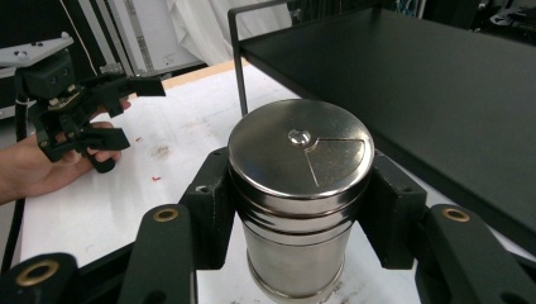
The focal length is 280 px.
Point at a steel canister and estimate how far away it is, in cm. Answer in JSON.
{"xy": [302, 146], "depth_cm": 7.7}
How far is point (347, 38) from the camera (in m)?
0.282
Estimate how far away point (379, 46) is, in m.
0.263
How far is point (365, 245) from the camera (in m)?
0.269
